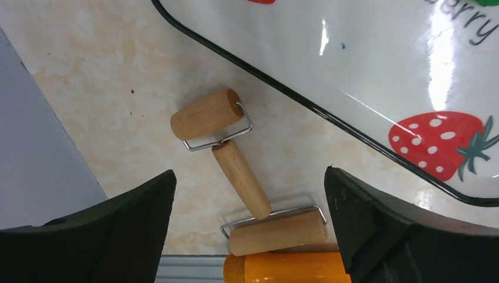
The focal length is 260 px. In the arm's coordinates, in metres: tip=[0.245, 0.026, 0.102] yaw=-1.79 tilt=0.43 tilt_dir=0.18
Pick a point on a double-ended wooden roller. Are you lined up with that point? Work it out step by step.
Double-ended wooden roller: pixel (235, 171)
Where the gripper would land: (271, 118)
Offset right in the picture ≈ -0.029 m
Offset up in the picture ≈ -0.045 m
Picture right, in the arm's axes = (cos(yaw), sin(yaw)) = (cos(-1.79), sin(-1.79)) = (-0.217, -0.976)
Picture up, in the arm's axes = (-sin(yaw), cos(yaw)) = (0.976, -0.217)
Move = offset right × picture right + offset up × picture up = -0.029 × (-0.217, -0.976) + (-0.045) × (0.976, -0.217) = (-0.038, 0.038) m
New position = tip + move = (0.245, 0.026) + (-0.038, 0.038) = (0.207, 0.064) m
Length of the move = √((-0.038)² + 0.038²) = 0.054 m
Lined up (within 0.02 m)? 0.054 ≥ 0.02, so no
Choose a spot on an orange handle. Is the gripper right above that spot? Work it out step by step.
Orange handle: pixel (283, 268)
Where the gripper would land: (271, 118)
Offset right in the picture ≈ 0.021 m
Offset up in the picture ≈ -0.174 m
Picture right, in the arm's axes = (cos(yaw), sin(yaw)) = (cos(-1.79), sin(-1.79)) = (-0.217, -0.976)
Picture up, in the arm's axes = (-sin(yaw), cos(yaw)) = (0.976, -0.217)
Move = offset right × picture right + offset up × picture up = 0.021 × (-0.217, -0.976) + (-0.174) × (0.976, -0.217) = (-0.174, 0.017) m
New position = tip + move = (0.245, 0.026) + (-0.174, 0.017) = (0.071, 0.043) m
Length of the move = √((-0.174)² + 0.017²) = 0.175 m
Lined up (within 0.02 m)? 0.175 ≥ 0.02, so no
